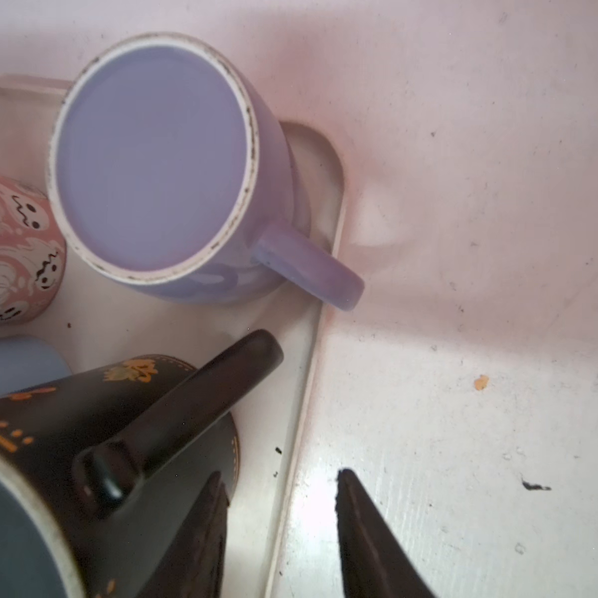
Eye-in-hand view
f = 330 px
To shove the black mug seen at x=34, y=493 toward the middle of the image, which side of it do you press on, left or right? -> Left.
If you read the photo like a line of Hebrew text, does the black mug seen at x=34, y=493 come after or before the middle? -> After.
